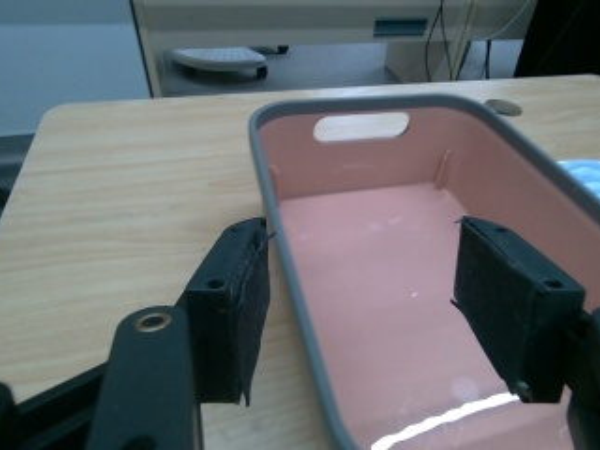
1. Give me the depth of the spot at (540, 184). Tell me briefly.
Depth: 269 mm.
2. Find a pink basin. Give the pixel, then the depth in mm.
(374, 272), 299 mm
